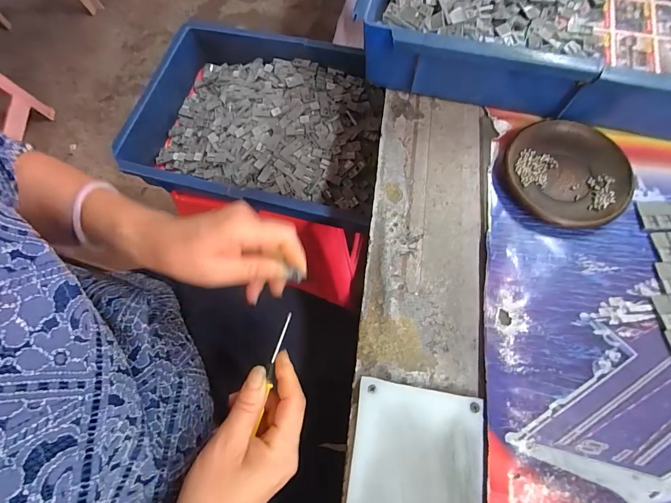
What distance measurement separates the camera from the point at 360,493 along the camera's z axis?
0.247 metres

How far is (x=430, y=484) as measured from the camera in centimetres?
24.6

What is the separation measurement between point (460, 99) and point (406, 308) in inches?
9.31

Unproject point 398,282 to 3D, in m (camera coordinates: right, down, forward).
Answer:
(0.056, 0.028, 0.309)

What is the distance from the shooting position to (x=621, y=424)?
264 mm

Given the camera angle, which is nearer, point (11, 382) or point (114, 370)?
point (11, 382)

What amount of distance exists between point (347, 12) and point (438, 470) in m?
1.526

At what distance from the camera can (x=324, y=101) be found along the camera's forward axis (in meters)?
0.538

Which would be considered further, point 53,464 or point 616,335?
point 616,335

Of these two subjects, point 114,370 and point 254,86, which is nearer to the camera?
point 114,370

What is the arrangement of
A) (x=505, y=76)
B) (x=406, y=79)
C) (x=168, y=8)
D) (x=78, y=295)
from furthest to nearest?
(x=168, y=8) > (x=406, y=79) > (x=505, y=76) > (x=78, y=295)

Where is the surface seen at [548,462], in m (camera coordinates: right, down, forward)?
(0.157, 0.156, 0.256)

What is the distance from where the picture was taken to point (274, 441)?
248 millimetres

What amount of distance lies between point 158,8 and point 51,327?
1.862 meters

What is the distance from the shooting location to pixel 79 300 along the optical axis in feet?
0.734

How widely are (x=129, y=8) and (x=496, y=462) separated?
2.164 metres

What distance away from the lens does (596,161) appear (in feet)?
1.100

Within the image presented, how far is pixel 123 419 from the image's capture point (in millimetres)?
233

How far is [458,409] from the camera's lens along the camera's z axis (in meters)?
0.264

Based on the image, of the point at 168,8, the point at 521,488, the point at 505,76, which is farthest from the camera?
the point at 168,8

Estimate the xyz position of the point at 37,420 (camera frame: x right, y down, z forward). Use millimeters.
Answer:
(-165, 93, 192)

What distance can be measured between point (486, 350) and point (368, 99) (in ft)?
1.428

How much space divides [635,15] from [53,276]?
634 mm
